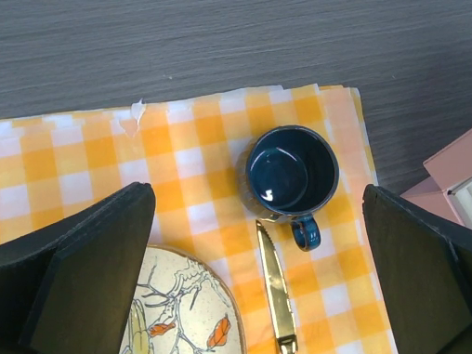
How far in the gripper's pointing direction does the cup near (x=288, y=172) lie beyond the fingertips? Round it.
about 12 cm
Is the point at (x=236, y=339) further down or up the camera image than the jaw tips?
down
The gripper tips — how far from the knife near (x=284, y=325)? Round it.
about 22 cm
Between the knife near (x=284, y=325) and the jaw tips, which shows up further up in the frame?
the jaw tips
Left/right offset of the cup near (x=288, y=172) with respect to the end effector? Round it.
right by 3 cm
